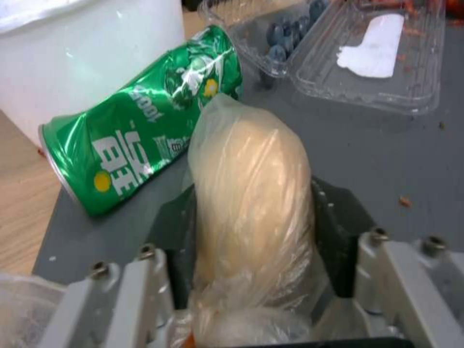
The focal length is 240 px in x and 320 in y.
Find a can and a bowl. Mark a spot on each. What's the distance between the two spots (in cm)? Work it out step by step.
Can: pixel (145, 145), depth: about 17.2 cm
Bowl: pixel (92, 53), depth: about 18.5 cm
Offset in the image plane: about 7.3 cm
Depth offset = 18.5 - 17.2 = 1.3 cm
Distance = sqrt(offset in the image plane^2 + depth offset^2) = sqrt(7.3^2 + 1.3^2) = 7.4 cm
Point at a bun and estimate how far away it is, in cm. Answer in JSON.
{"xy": [252, 193], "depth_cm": 9.5}
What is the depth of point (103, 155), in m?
0.156
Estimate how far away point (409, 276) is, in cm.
6.2
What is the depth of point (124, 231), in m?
0.167
